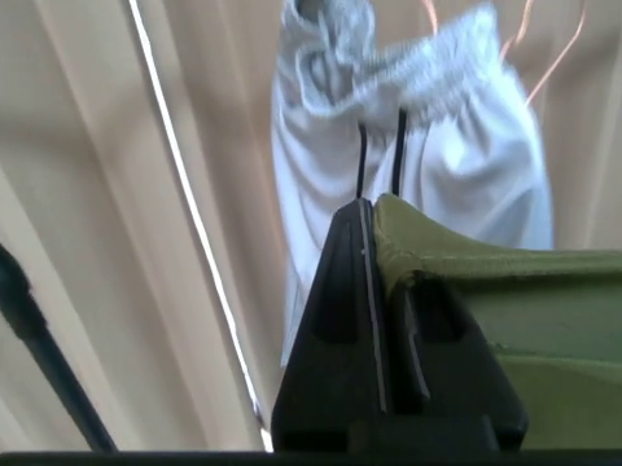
- camera proximity the point at (77, 364) vs the point at (236, 92): The point at (236, 92)
- the point at (64, 324) camera distance: 62.9 cm
- distance from camera to the point at (231, 322): 68.7 cm
- the point at (235, 168) depth: 57.5 cm
- depth reading for the point at (182, 114): 52.4 cm
